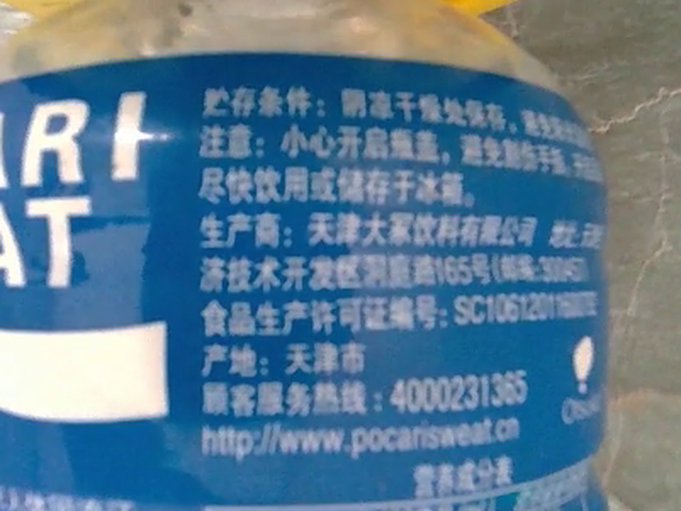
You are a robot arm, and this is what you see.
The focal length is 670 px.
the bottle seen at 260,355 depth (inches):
2.2
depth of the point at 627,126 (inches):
4.5
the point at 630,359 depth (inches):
4.5
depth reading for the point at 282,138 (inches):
2.2
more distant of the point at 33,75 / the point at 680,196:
point at 680,196
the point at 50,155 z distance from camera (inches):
2.3
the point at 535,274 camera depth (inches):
2.6
